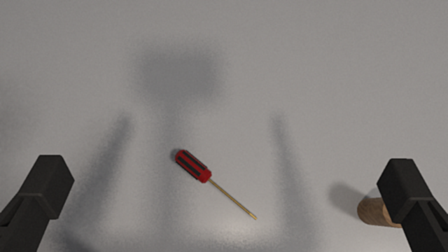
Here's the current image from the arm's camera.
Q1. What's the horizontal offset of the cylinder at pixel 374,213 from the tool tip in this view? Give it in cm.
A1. right by 15.6

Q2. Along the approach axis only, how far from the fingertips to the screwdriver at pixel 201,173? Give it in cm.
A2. 16.8

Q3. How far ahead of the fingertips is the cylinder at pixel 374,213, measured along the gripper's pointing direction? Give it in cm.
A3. 11.7

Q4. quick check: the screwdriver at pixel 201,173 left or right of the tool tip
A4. left

